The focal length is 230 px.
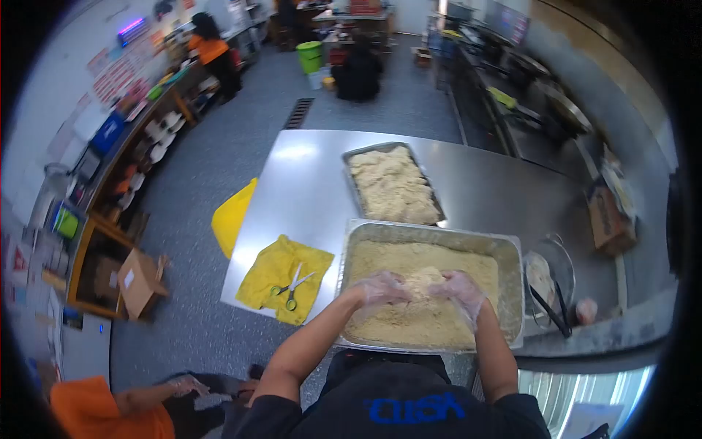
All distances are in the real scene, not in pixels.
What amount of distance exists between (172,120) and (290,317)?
2865mm

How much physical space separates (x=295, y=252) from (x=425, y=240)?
399 mm

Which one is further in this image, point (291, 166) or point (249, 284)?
point (291, 166)

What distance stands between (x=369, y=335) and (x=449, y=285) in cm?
26.0

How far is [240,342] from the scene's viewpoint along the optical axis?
1.326 m

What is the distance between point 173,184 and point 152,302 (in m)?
1.257

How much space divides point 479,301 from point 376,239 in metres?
0.356

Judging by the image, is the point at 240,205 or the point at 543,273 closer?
the point at 543,273

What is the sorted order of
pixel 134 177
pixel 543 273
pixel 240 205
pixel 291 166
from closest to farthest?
pixel 543 273, pixel 291 166, pixel 240 205, pixel 134 177

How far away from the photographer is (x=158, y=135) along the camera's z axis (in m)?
1.929

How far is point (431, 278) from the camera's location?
1.467 ft

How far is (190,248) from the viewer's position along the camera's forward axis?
5.537 ft

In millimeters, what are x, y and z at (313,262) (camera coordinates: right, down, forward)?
(-82, 122, 690)

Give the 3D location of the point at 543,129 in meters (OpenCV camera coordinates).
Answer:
(1.378, -0.632, 0.946)

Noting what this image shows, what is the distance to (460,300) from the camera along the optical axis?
38.7 cm

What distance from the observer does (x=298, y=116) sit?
2271 mm

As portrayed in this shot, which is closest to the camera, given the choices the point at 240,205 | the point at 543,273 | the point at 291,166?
the point at 543,273

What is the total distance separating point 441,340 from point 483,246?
0.305 meters

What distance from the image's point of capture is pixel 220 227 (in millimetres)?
1162

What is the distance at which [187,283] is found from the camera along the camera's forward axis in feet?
5.072

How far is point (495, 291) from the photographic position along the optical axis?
0.570m

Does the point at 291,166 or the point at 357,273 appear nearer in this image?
the point at 357,273

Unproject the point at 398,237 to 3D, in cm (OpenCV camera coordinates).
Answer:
(16.1, 3.8, 61.0)
